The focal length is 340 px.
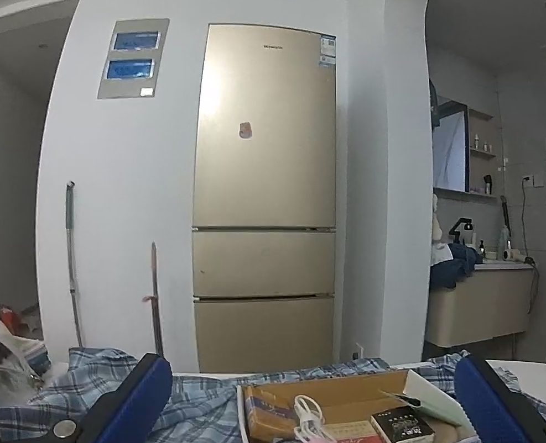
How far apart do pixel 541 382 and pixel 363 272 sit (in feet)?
3.909

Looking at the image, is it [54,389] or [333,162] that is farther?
[333,162]

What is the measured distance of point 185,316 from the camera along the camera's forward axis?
1.636m

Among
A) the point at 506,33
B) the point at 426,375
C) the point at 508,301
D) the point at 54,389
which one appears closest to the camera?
the point at 54,389

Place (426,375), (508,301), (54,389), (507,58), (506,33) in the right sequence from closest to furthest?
(54,389)
(426,375)
(508,301)
(506,33)
(507,58)

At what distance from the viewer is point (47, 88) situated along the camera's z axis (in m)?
2.860

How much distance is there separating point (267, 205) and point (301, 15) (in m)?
1.340

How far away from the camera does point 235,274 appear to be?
1188mm

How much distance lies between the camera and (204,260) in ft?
3.847

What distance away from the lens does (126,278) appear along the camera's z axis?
1.590 m

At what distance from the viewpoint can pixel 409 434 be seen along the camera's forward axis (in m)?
0.261

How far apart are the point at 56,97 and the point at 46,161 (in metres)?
0.365

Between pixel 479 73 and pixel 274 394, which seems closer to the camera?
pixel 274 394

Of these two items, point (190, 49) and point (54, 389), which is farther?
point (190, 49)

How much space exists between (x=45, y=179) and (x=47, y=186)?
0.048m

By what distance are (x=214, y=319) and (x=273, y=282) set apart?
253mm

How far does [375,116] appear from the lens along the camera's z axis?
1501 millimetres

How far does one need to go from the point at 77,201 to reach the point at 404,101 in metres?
1.660

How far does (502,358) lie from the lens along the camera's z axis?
183.8 cm

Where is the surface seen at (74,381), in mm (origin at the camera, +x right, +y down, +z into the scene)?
(-267, 197, 353)

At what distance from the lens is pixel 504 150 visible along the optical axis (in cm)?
198.9

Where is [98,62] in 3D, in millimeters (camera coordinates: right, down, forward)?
(-994, -905, 1573)

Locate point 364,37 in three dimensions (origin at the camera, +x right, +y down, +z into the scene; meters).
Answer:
(0.461, -1.012, 1.606)
